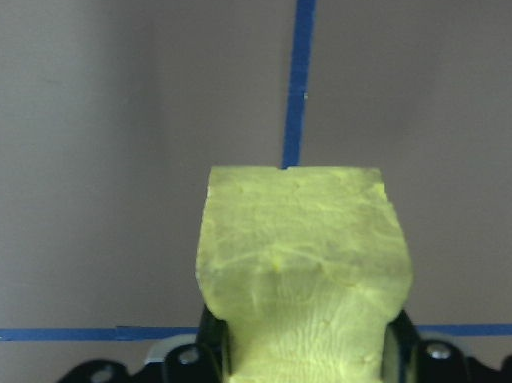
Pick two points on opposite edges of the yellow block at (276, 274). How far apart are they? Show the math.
Physical size ≈ 5.9 cm
Endpoints: (196, 274), (412, 274)
Apparent size = 412 − 196 = 216 px
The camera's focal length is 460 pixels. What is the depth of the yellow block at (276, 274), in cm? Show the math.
Depth = focal length × physical size / apparent size = 460 × 5.9 / 216 = 12.6 cm
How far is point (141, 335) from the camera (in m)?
0.298
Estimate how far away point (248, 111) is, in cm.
25.2
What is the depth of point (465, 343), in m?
0.319
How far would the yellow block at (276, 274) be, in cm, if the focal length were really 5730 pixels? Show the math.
Depth = focal length × physical size / apparent size = 5730 × 5.9 / 216 = 156.5 cm
